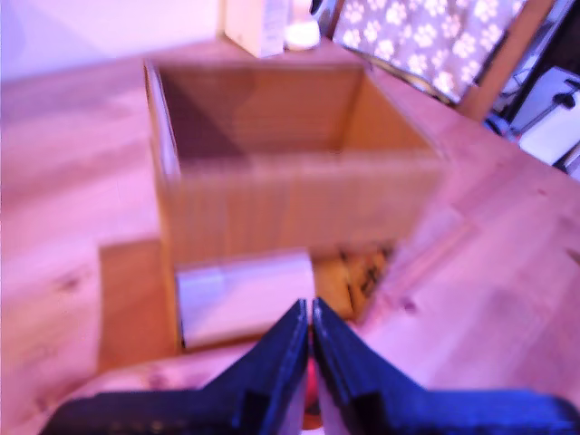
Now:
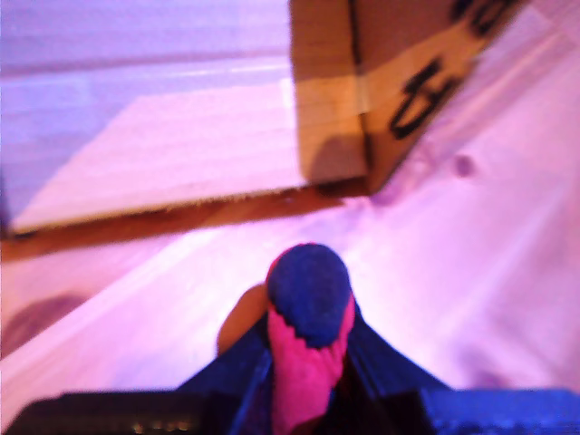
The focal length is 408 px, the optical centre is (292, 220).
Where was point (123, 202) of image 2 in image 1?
[234, 334]
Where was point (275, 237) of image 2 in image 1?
hidden
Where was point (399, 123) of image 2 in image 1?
[365, 290]
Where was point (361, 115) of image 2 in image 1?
[347, 285]
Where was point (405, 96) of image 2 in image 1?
[366, 278]
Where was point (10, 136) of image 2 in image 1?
[189, 305]
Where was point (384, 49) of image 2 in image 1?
[355, 256]
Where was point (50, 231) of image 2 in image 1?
[198, 350]
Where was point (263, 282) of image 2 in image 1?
hidden
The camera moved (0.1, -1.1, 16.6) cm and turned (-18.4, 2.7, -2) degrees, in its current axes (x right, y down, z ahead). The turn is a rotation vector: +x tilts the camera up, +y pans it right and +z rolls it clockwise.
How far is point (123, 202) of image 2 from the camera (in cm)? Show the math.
Match in image 1: (234, 334)
Lens distortion: small
Without the rotation = (234, 334) rotated by (18.4, -2.7, 2) degrees = (215, 198)
Parallax in x = 215 - 123 = 92 px
Pixels from centre = 215 - 292 = -77 px
Depth = (focal length × move right - pixels from centre × move ahead) / parallax = (408 × 0.1 - (-77) × 16.6) / 92 = (40.8 - (-1278.2)) / 92 = 1319 / 92 = 14.3 cm
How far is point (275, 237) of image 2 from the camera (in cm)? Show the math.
Match in image 1: hidden, so can't triangulate
Depth by eye ≈ 16.4 cm
